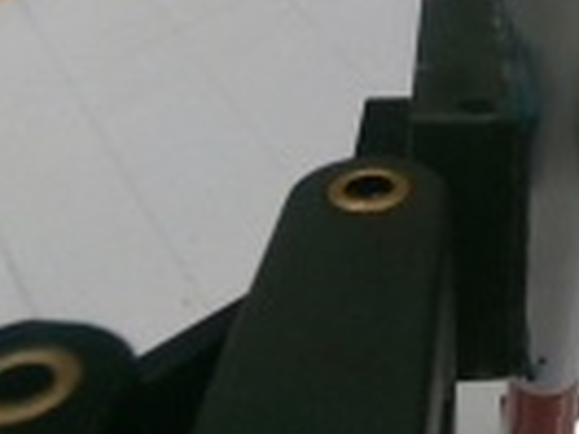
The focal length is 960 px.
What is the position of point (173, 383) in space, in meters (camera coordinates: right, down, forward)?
(-0.008, 0.012, 0.076)

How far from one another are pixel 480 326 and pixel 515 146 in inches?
0.67

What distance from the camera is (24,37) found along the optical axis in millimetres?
285

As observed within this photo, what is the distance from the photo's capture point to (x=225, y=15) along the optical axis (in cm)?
27.1

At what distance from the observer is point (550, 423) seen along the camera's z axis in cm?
12.8

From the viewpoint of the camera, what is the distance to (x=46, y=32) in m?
0.28

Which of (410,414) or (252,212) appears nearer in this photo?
(410,414)

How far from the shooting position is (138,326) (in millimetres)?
211

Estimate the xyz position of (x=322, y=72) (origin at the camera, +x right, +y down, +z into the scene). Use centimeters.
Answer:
(0.9, -3.7, 24.7)

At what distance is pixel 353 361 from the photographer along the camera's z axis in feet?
0.20

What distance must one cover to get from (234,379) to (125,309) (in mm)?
156

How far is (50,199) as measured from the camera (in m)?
0.24

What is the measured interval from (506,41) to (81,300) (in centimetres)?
14.5

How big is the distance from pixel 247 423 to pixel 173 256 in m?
0.16

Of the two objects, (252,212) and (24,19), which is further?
(24,19)

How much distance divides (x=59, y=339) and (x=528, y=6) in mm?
54

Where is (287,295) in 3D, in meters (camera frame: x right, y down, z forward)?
(0.000, 0.005, 0.068)

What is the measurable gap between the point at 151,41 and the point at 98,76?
17mm

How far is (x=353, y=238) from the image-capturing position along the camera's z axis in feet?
0.24

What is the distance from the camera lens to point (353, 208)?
0.08 m

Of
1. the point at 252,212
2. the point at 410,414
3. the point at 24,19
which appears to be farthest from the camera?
the point at 24,19

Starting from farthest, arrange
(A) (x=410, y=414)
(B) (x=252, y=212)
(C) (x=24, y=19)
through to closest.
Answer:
(C) (x=24, y=19) > (B) (x=252, y=212) > (A) (x=410, y=414)
